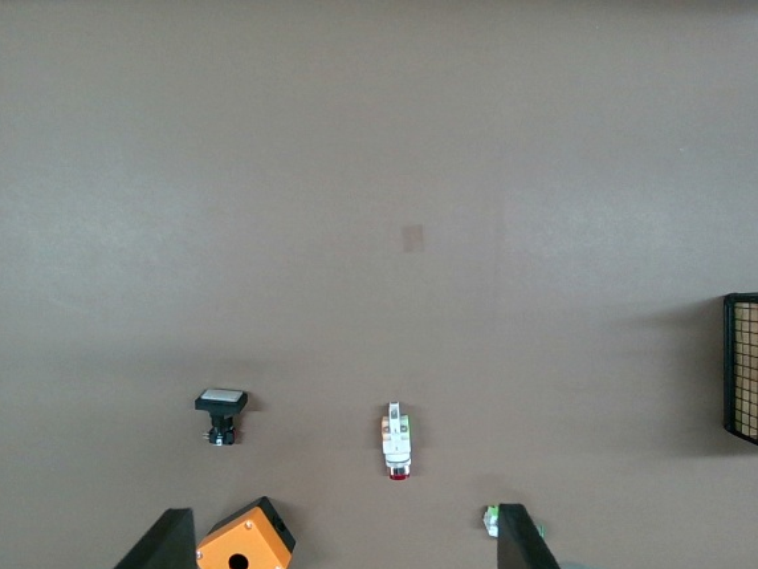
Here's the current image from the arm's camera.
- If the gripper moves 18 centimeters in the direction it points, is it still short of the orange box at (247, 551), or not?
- Yes
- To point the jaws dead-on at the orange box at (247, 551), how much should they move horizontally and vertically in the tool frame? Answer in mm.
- Left: 133 millimeters, then down: 210 millimeters
